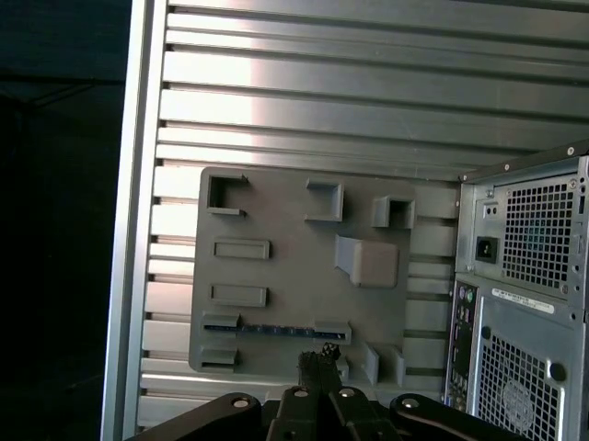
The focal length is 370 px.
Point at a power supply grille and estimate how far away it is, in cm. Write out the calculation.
Location: (537, 238)
Edges: (533, 282), (541, 187)
Size in pixels = sqrt((541 - 533)^2 + (282 - 187)^2) = 95 px
True size: about 7.4 cm
Depth = focal length * true size / size in pixels = 370 * 7.4 / 95 = 28.8 cm
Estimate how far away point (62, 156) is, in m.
1.158
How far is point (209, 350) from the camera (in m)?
0.364
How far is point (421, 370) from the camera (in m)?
0.381
